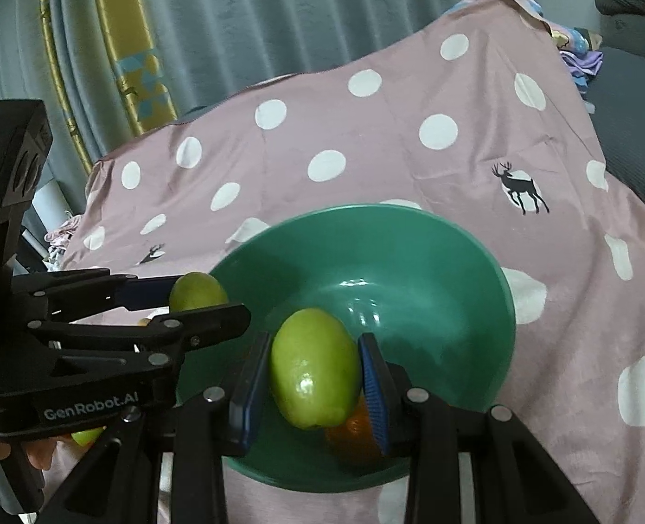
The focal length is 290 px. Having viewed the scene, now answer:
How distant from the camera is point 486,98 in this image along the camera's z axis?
0.343m

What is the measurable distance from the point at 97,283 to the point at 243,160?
1.521 feet

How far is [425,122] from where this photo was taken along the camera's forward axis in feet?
1.364

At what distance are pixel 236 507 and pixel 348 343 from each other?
0.472ft

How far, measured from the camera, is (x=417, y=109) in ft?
1.389

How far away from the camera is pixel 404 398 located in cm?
7.5

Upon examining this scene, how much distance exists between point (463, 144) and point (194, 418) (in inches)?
18.14

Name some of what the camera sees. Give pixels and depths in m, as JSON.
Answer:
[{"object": "orange fruit", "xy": [354, 430], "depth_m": 0.128}, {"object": "green bowl", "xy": [410, 254], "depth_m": 0.219}]

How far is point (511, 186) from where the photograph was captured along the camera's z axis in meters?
0.320

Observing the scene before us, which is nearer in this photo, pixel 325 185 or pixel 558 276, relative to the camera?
pixel 558 276

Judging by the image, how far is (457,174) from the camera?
37.1 cm

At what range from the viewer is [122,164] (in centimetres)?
57.1

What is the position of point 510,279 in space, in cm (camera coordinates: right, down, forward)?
(17.9, 1.6, 22.9)

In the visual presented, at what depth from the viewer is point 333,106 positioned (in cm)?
48.7

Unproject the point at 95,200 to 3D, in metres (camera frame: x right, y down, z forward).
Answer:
(-0.597, -0.169, 0.563)

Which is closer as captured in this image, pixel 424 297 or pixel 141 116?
pixel 424 297

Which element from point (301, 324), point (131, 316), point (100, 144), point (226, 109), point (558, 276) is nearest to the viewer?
point (301, 324)

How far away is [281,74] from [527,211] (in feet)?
2.839
